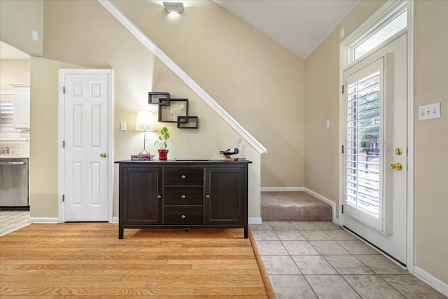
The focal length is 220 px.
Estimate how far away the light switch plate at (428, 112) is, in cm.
167.9
